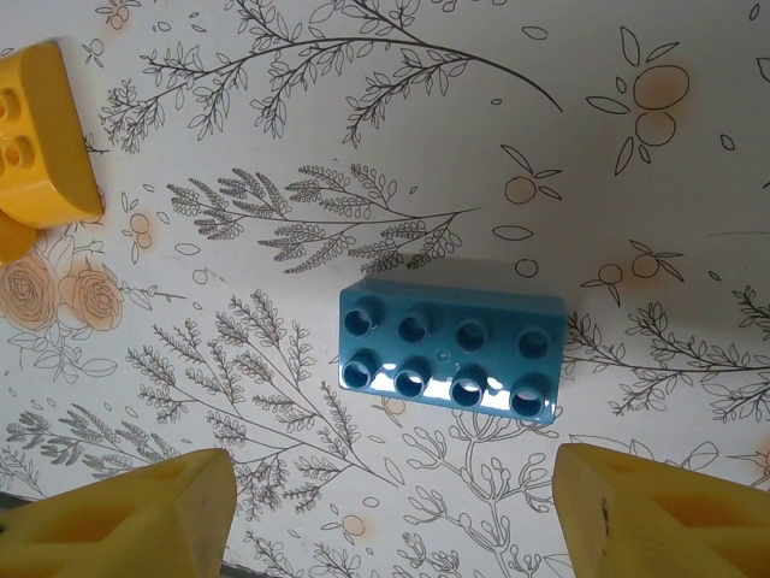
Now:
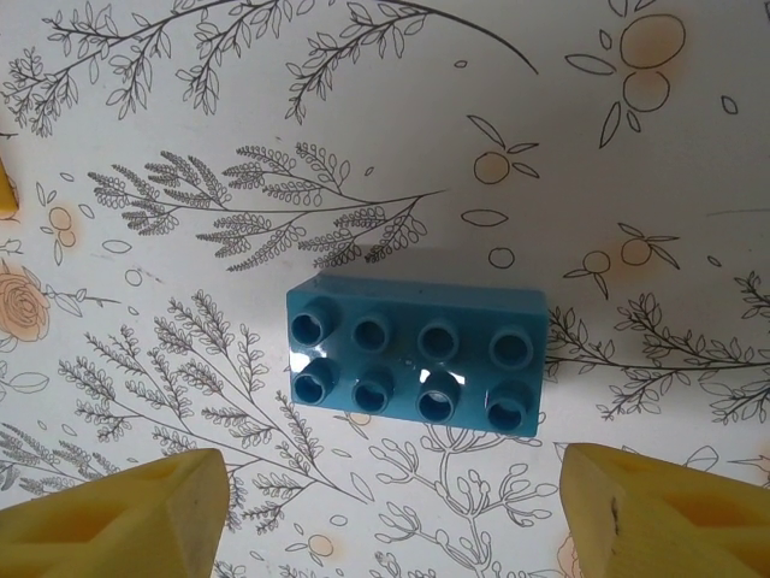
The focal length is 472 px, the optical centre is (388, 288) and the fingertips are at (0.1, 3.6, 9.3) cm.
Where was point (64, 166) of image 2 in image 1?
[147, 179]
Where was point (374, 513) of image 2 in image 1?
[404, 496]
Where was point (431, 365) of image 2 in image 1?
[463, 358]
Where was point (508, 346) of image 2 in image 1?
[531, 342]
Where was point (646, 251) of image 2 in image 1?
[654, 265]
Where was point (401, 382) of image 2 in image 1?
[436, 372]
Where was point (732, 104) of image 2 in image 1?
[729, 141]
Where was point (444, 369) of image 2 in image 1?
[474, 361]
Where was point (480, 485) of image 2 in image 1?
[502, 473]
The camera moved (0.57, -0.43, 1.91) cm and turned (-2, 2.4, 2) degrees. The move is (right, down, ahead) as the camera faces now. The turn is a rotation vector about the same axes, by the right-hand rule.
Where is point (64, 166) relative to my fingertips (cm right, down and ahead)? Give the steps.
In image 1: (147, 179)
Lens distortion: small
With the camera's turn undone = (147, 179) rotated by (2, -2.4, -2) degrees = (115, 168)
Parallax in x = 115 - 64 = 51 px
Pixels from centre = 115 - 388 = -273 px
Depth = (focal length * move right - pixels from centre * move ahead) / parallax = (472 * 0.57 - (-273) * 1.91) / 51 = (269.04 - (-521.43)) / 51 = 790.47 / 51 = 15.5 cm
Right of the camera ≈ -10.8 cm
Down from the camera ≈ -4.1 cm
From the fingertips = (right, down, depth) - fingertips = (-10.8, -4.1, 15.5) - (0.1, 3.6, 9.3) = (-10.9, -7.7, 6.2) cm
Between the fingers? no
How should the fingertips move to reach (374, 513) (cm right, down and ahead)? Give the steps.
In image 1: (404, 496)
Lens distortion: small
With the camera's turn undone = (404, 496) rotated by (2, -2.4, -2) degrees = (391, 476)
Parallax in y = 476 - 513 = -37 px
Pixels from centre = 476 - 288 = 188 px
Depth = (focal length * move down - pixels from centre * move ahead) / parallax = (472 * (-0.43) - 188 * 1.91) / (-37) = (-202.96 - 359.08) / (-37) = -562.04 / (-37) = 15.2 cm
Right of the camera = (x - centre x) * depth / focal length = (374 - 388) * 15.2 / 472 = -0.5 cm
Down from the camera = (y - centre y) * depth / focal length = (513 - 288) * 15.2 / 472 = 7.2 cm
From the fingertips = (right, down, depth) - fingertips = (-0.5, 7.2, 15.2) - (0.1, 3.6, 9.3) = (-0.6, 3.6, 5.9) cm
Between the fingers? no
